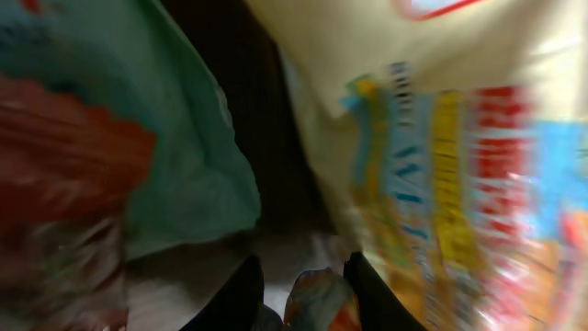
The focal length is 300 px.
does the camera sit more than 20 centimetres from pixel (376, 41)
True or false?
false
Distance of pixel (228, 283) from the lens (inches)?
3.0
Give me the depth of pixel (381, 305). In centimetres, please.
6.4
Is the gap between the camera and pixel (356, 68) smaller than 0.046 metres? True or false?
false
